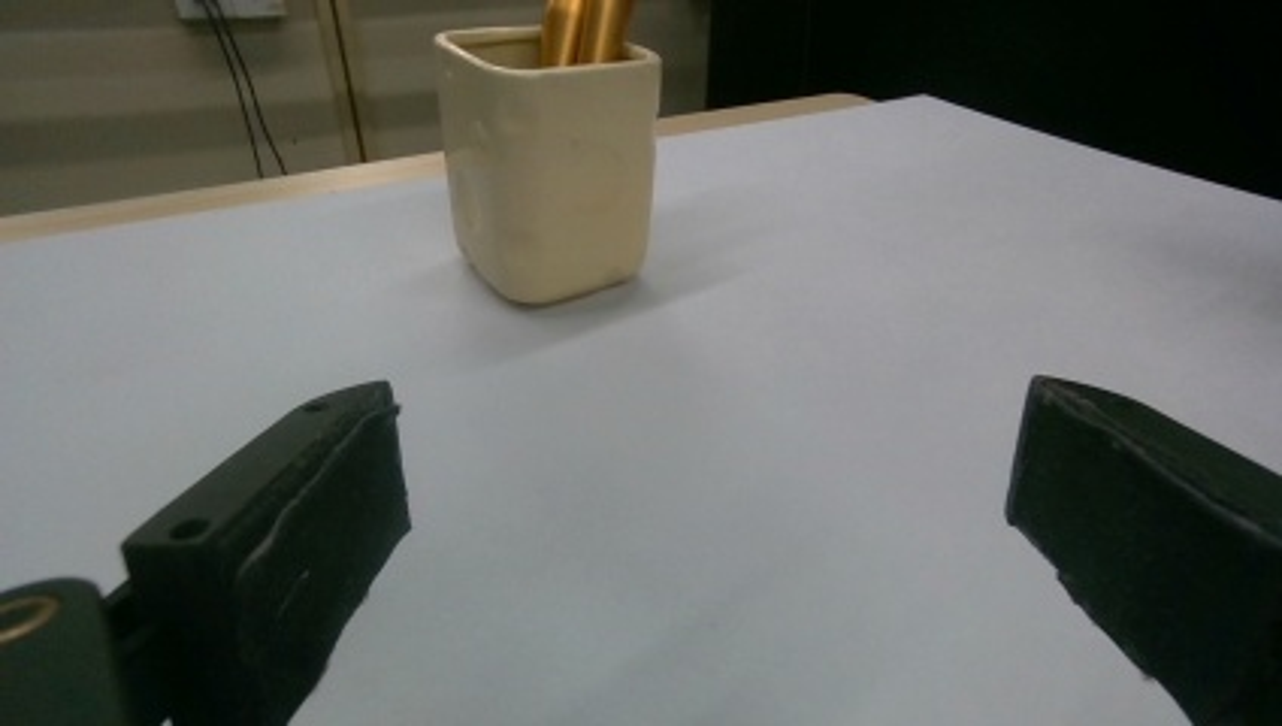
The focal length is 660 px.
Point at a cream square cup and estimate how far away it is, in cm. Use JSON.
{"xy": [545, 128], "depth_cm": 26.0}
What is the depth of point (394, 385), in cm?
26.6
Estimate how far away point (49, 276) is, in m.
0.314
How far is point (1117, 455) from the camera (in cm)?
7.3
